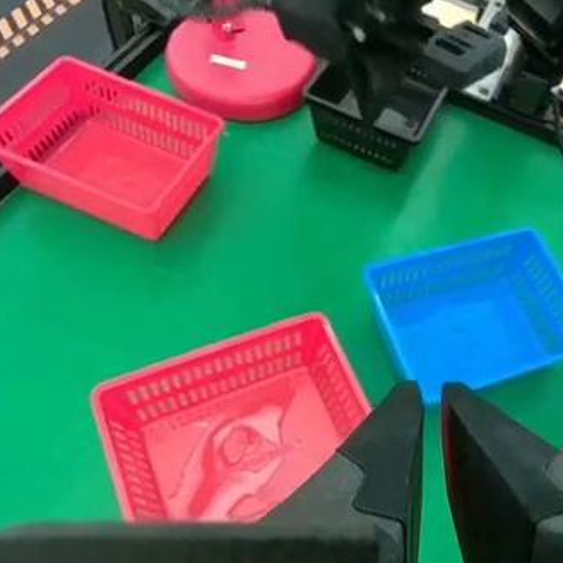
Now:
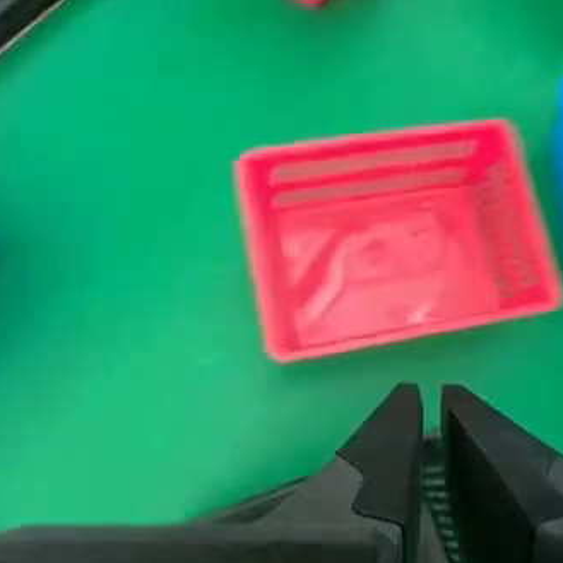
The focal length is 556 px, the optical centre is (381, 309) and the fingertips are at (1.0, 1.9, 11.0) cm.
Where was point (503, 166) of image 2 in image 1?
[327, 346]
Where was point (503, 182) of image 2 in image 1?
[329, 360]
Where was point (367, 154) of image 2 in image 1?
[208, 363]
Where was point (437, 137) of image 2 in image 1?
[265, 337]
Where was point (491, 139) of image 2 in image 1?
[313, 328]
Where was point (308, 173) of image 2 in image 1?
[160, 389]
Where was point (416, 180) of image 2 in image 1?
[257, 373]
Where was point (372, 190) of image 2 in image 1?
[221, 389]
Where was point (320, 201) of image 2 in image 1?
[177, 408]
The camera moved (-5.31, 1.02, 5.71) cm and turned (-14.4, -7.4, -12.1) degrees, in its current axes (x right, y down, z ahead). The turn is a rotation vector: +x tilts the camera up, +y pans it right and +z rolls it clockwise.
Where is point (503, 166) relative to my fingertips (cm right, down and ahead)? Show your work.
Match in image 1: (327, 346)
Lens distortion: small
With the camera's turn undone = (327, 346) rotated by (14.4, 7.4, 12.1) degrees = (407, 201)
Shift in x = 407 - 503 = -96 px
Pixels from centre = 407 - 381 = 26 px
Depth = (focal length · move right - pixels from centre · move ahead) / shift = (556 · (-5.31) - 26 · 5.71) / (-96) = (-2952.36 - 148.46) / (-96) = -3100.82 / (-96) = 32.3 cm
Right of the camera = (x - centre x) · depth / focal length = (503 - 381) · 32.3 / 556 = 7.1 cm
Down from the camera = (y - centre y) · depth / focal length = (166 - 309) · 32.3 / 556 = -8.3 cm
From the fingertips = (right, down, depth) - fingertips = (7.1, -8.3, 32.3) - (1.0, 1.9, 11.0) = (6.1, -10.2, 21.3) cm
Would closing now pinch that exact spot? no
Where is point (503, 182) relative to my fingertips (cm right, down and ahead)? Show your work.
Match in image 1: (329, 360)
Lens distortion: small
With the camera's turn undone = (329, 360) rotated by (14.4, 7.4, 12.1) degrees = (406, 216)
Shift in x = 406 - 503 = -97 px
Pixels from centre = 406 - 381 = 25 px
Depth = (focal length · move right - pixels from centre · move ahead) / shift = (556 · (-5.31) - 25 · 5.71) / (-97) = (-2952.36 - 142.75) / (-97) = -3095.11 / (-97) = 31.9 cm
Right of the camera = (x - centre x) · depth / focal length = (503 - 381) · 31.9 / 556 = 7.0 cm
Down from the camera = (y - centre y) · depth / focal length = (182 - 309) · 31.9 / 556 = -7.3 cm
From the fingertips = (right, down, depth) - fingertips = (7.0, -7.3, 31.9) - (1.0, 1.9, 11.0) = (6.0, -9.2, 20.9) cm
Would closing now pinch that exact spot? no
